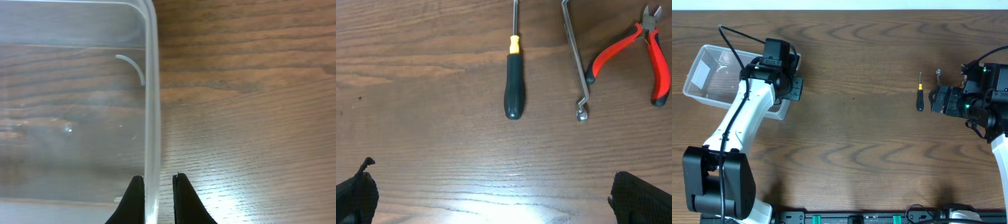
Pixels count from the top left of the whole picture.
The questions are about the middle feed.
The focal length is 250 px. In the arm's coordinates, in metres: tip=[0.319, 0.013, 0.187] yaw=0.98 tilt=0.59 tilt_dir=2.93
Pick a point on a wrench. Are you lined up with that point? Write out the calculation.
Wrench: pixel (574, 51)
Going straight down, the gripper lands at: (533, 152)
Offset right in the picture ≈ 0.047 m
Offset up in the picture ≈ 0.115 m
Picture right, in the arm's axes = (cos(yaw), sin(yaw)) = (cos(0.98), sin(0.98)) = (0.557, 0.830)
Picture up, in the arm's axes = (-sin(yaw), cos(yaw)) = (-0.830, 0.557)
Move = offset right × picture right + offset up × picture up = 0.047 × (0.557, 0.830) + 0.115 × (-0.830, 0.557) = (-0.069, 0.103) m
Target = tip + move = (0.319, 0.013) + (-0.069, 0.103) = (0.250, 0.116) m
Length of the move = √((-0.069)² + 0.103²) = 0.124 m
Lined up (within 0.02 m)? 0.124 ≥ 0.02, so no
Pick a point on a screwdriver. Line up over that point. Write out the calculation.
Screwdriver: pixel (512, 81)
Going straight down, the gripper lands at: (533, 152)
Offset right in the picture ≈ -0.022 m
Offset up in the picture ≈ 0.081 m
Picture right, in the arm's axes = (cos(yaw), sin(yaw)) = (cos(0.98), sin(0.98)) = (0.557, 0.830)
Picture up, in the arm's axes = (-sin(yaw), cos(yaw)) = (-0.830, 0.557)
Move = offset right × picture right + offset up × picture up = -0.022 × (0.557, 0.830) + 0.081 × (-0.830, 0.557) = (-0.079, 0.027) m
Target = tip + move = (0.319, 0.013) + (-0.079, 0.027) = (0.240, 0.040) m
Length of the move = √((-0.079)² + 0.027²) = 0.083 m
Lined up before moving (within 0.02 m)? 0.083 ≥ 0.02, so no
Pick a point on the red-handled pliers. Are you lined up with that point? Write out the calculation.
Red-handled pliers: pixel (660, 68)
Going straight down, the gripper lands at: (533, 152)
Offset right in the picture ≈ 0.131 m
Offset up in the picture ≈ 0.089 m
Picture right, in the arm's axes = (cos(yaw), sin(yaw)) = (cos(0.98), sin(0.98)) = (0.557, 0.830)
Picture up, in the arm's axes = (-sin(yaw), cos(yaw)) = (-0.830, 0.557)
Move = offset right × picture right + offset up × picture up = 0.131 × (0.557, 0.830) + 0.089 × (-0.830, 0.557) = (-0.001, 0.158) m
Target = tip + move = (0.319, 0.013) + (-0.001, 0.158) = (0.318, 0.171) m
Length of the move = √((-0.001)² + 0.158²) = 0.158 m
Lined up (within 0.02 m)? 0.158 ≥ 0.02, so no
